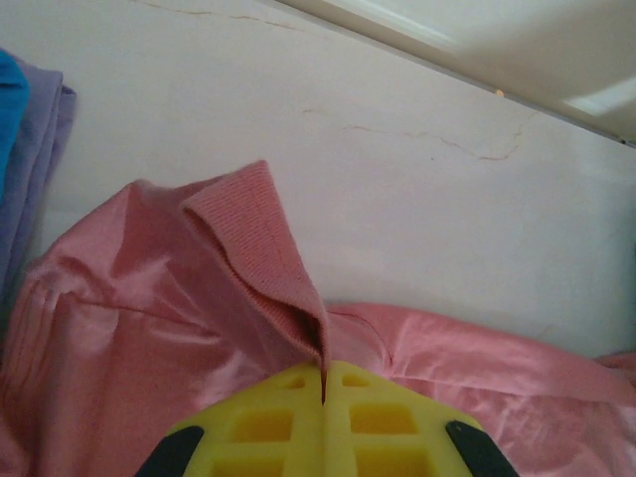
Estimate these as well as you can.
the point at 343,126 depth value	28.4 cm.
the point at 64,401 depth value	17.7 cm.
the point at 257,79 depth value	25.6 cm.
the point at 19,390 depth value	17.3 cm.
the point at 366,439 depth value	6.0 cm.
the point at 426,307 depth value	30.4 cm.
